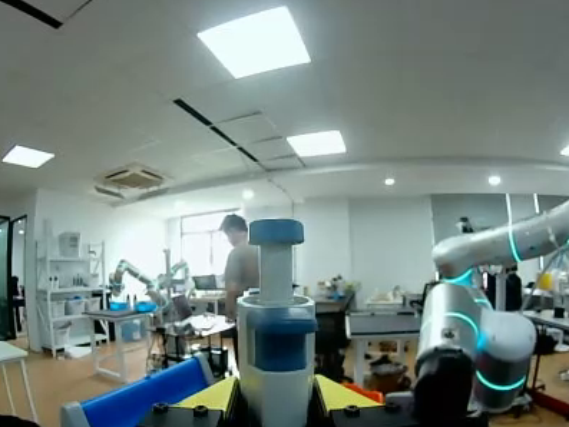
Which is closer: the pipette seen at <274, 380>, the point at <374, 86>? pipette seen at <274, 380>
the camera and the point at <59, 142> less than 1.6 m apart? No.
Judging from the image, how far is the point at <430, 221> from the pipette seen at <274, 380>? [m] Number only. 5.74
